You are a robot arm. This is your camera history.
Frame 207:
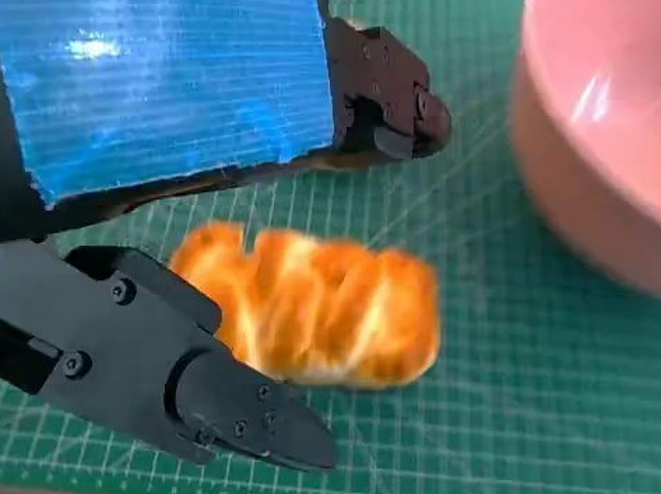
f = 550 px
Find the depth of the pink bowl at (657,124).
29.2 centimeters
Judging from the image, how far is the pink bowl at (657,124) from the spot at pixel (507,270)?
12.2 centimeters
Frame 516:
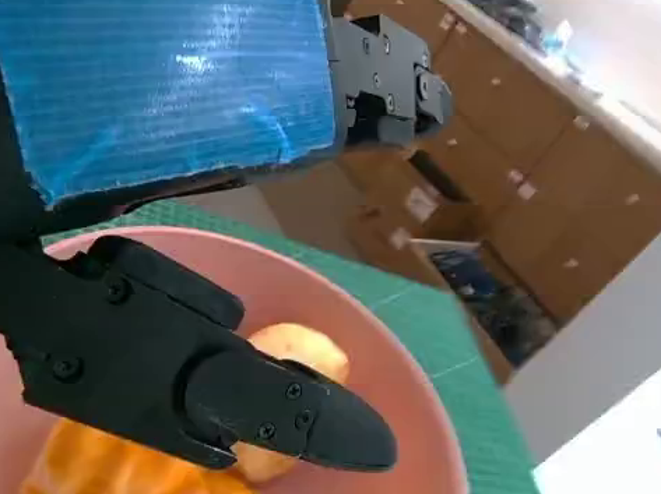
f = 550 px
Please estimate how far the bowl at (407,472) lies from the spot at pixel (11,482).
15.0 centimeters
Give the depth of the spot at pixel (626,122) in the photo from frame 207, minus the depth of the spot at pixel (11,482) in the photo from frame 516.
10.4 centimeters
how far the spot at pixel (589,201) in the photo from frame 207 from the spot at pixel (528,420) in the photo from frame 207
9.6 centimeters
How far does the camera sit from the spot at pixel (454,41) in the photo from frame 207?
34.2 centimeters
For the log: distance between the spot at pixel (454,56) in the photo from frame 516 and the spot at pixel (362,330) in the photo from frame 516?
191.6 centimeters
